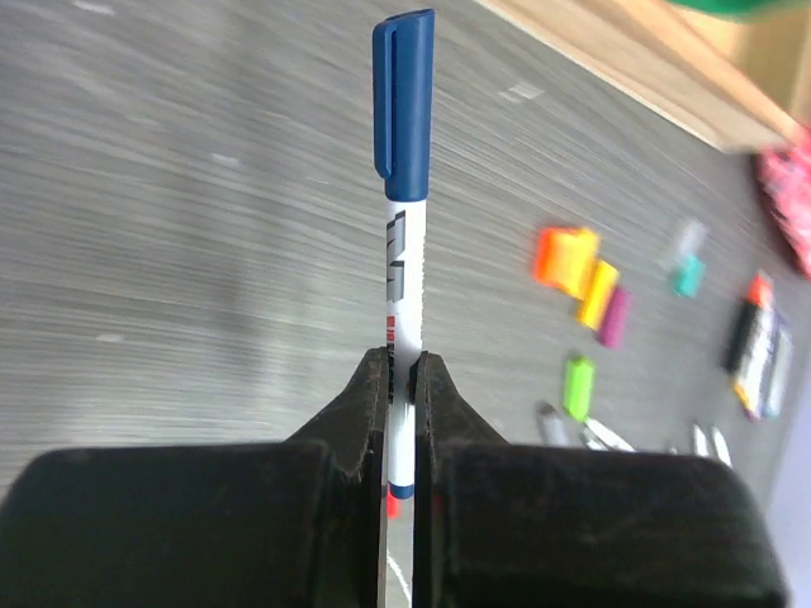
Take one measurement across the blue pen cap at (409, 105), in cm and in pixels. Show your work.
Real span ≈ 1.3 cm
Edge pixels: (374, 105), (431, 105)
Apparent span = 431 - 374 = 57 px
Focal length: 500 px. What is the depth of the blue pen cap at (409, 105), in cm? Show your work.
Depth = focal length * real span / apparent span = 500 * 1.3 / 57 = 11.4 cm
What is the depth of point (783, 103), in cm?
35.5
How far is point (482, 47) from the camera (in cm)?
24.0
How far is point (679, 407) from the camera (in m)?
0.449
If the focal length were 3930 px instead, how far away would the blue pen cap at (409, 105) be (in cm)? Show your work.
Depth = focal length * real span / apparent span = 3930 * 1.3 / 57 = 89.6 cm
